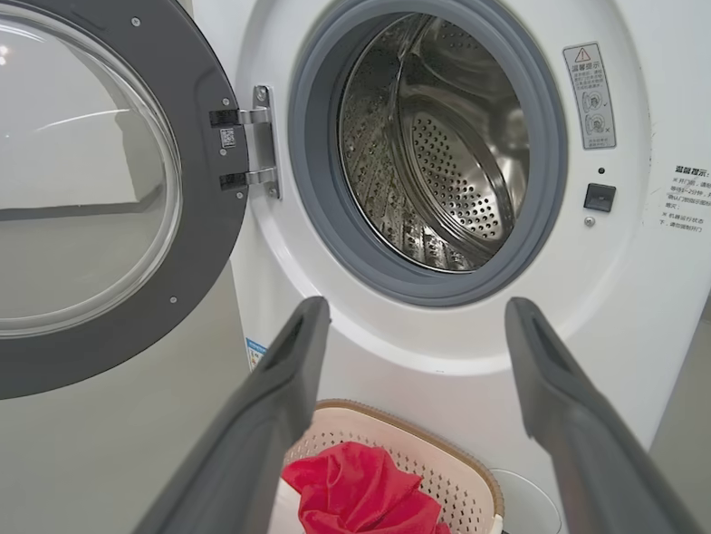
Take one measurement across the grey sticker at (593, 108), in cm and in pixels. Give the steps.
Real span ≈ 8.1 cm
Edges: (580, 45), (602, 147)
Span in pixels = √((602 − 580)² + (147 − 45)²) = 104 px
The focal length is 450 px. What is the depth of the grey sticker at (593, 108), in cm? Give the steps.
Depth = focal length × real span / span in pixels = 450 × 8.1 / 104 = 35.0 cm
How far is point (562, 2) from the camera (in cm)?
34.1
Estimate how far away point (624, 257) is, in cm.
37.4
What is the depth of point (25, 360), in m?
0.467
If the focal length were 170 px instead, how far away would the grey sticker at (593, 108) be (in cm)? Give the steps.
Depth = focal length × real span / span in pixels = 170 × 8.1 / 104 = 13.2 cm
